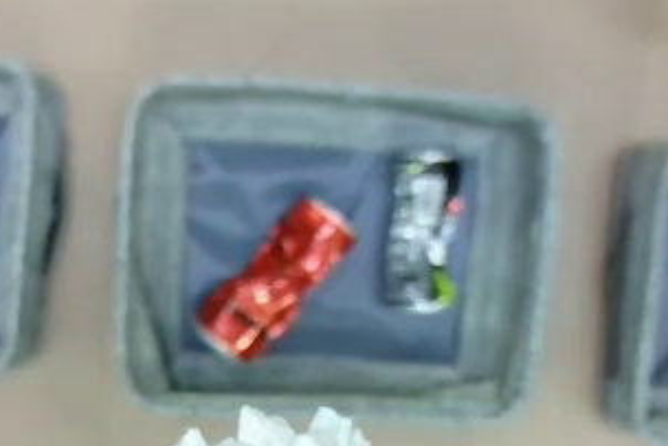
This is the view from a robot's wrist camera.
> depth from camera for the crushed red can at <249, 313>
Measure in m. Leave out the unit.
0.557
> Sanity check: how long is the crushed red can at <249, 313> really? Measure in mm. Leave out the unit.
124
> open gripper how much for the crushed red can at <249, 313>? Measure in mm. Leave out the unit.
45
